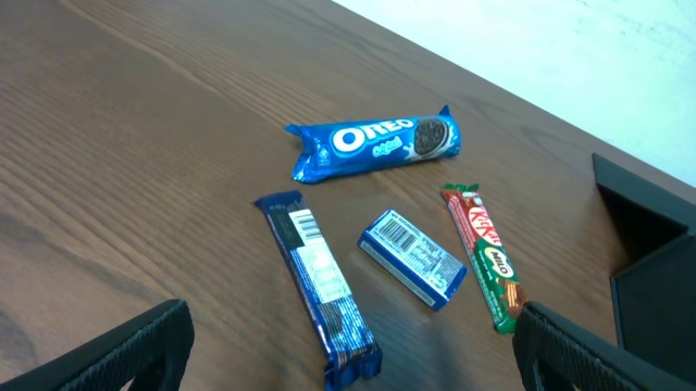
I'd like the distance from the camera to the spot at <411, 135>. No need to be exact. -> The camera is 0.33 meters from the spot at <411, 135>.
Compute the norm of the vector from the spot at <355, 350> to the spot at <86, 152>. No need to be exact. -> Around 0.24 meters, point to point.
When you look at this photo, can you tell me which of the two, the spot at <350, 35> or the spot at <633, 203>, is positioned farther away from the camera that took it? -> The spot at <350, 35> sits farther back.
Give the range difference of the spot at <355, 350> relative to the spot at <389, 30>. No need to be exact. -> Roughly -0.38 meters.
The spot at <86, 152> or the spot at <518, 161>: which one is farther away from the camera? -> I'd go with the spot at <518, 161>.
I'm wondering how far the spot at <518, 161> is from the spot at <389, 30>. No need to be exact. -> I'd say 0.31 meters.
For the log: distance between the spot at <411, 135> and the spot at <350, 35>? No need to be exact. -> Somewhere around 0.28 meters.
